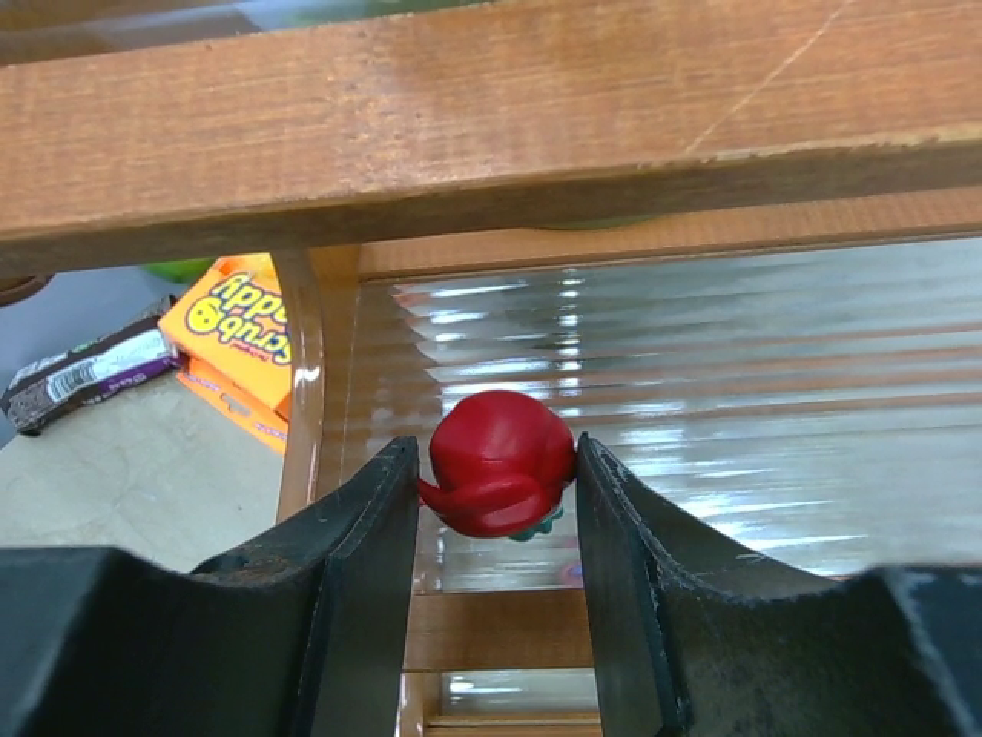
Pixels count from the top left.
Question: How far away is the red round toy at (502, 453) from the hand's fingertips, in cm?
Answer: About 2.0cm

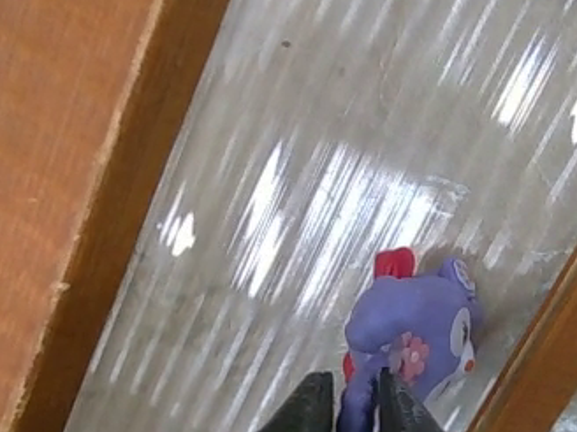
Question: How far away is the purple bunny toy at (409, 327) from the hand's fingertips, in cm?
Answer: About 2.1cm

